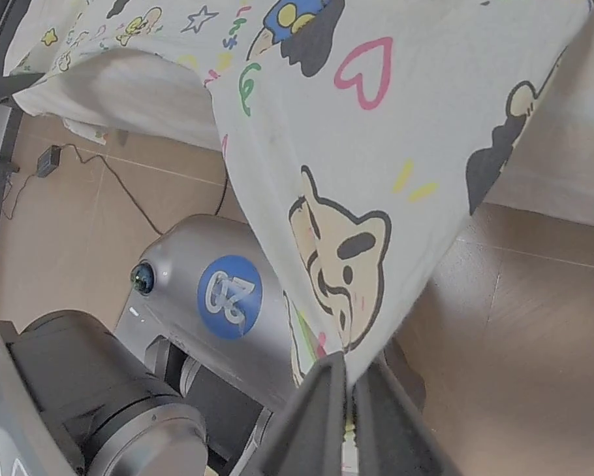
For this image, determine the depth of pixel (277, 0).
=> ~12.6cm
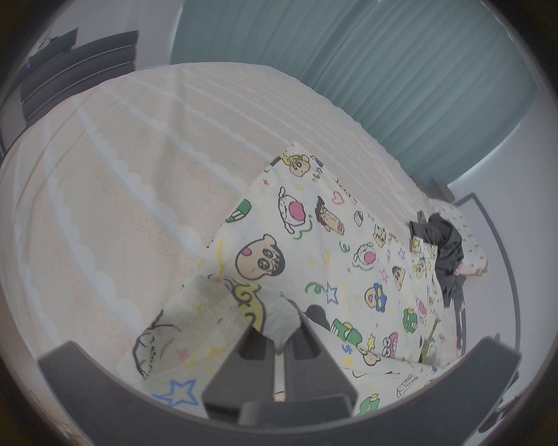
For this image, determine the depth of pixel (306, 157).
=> ~23.5cm
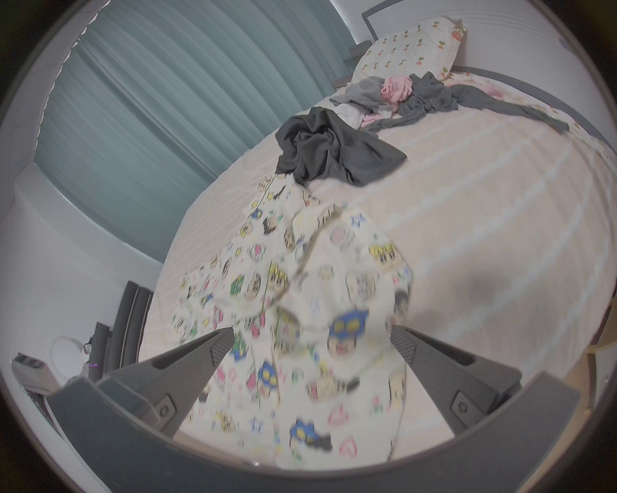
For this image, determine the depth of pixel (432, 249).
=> ~16.8cm
